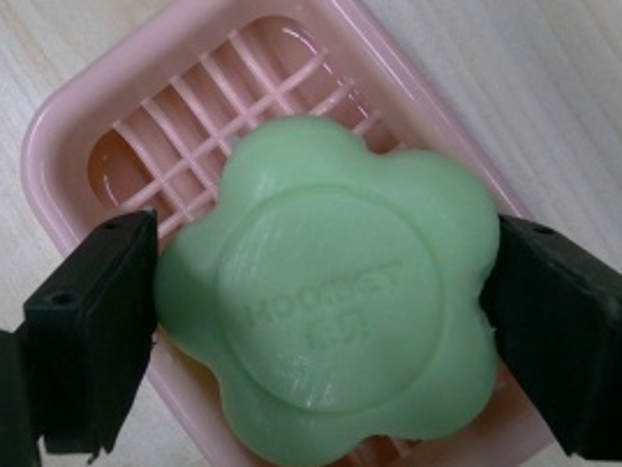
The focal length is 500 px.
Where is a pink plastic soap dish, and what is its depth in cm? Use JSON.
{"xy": [269, 47], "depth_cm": 12.0}
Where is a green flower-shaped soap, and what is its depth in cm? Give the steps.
Location: (320, 280)
Edges: (155, 288), (477, 294)
Span in pixels = √((477 - 155)² + (294 - 288)²) = 322 px
Actual span ≈ 5.4 cm
Depth = focal length × actual span / span in pixels = 500 × 5.4 / 322 = 8.4 cm
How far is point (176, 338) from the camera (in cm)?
7.7
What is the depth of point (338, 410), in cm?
8.5
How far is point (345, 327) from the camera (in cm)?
8.4
